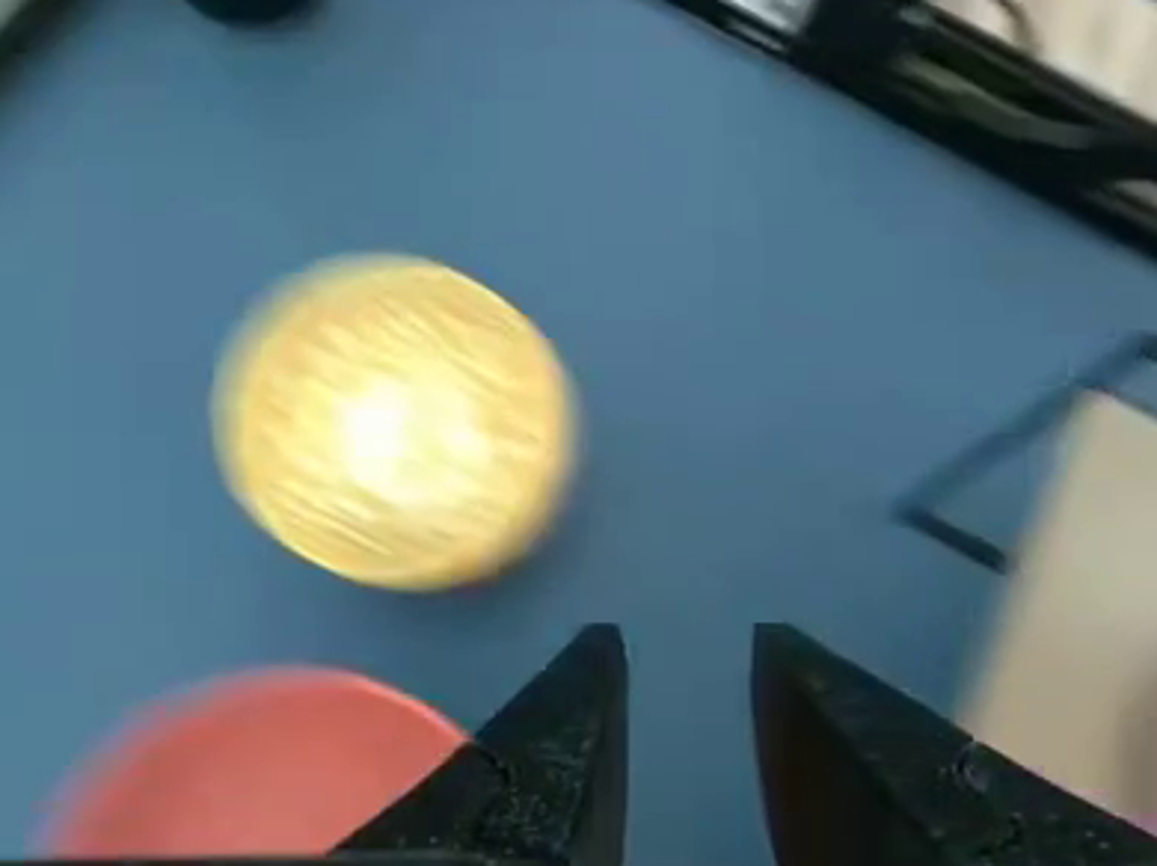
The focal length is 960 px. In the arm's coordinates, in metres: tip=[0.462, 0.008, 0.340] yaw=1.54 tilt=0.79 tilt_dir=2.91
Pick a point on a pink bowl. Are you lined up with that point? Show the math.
Pink bowl: at (253, 769)
Where the gripper would land if lowered straight down: (472, 857)
Error right in the picture ≈ -0.082 m
Error up in the picture ≈ 0.021 m
Picture right, in the arm's axes = (cos(yaw), sin(yaw)) = (cos(1.54), sin(1.54)) = (0.031, 1.000)
Picture up, in the arm's axes = (-sin(yaw), cos(yaw)) = (-1.000, 0.031)
Move = error right * picture right + error up * picture up = -0.082 * (0.031, 1.000) + 0.021 * (-1.000, 0.031) = (-0.024, -0.081) m
Goal = tip + move = (0.462, 0.008) + (-0.024, -0.081) = (0.438, -0.073) m
Length of the move = sqrt((-0.024)^2 + (-0.081)^2) = 0.084 m
Lined up (within 0.02 m)? 0.084 >= 0.02, so no
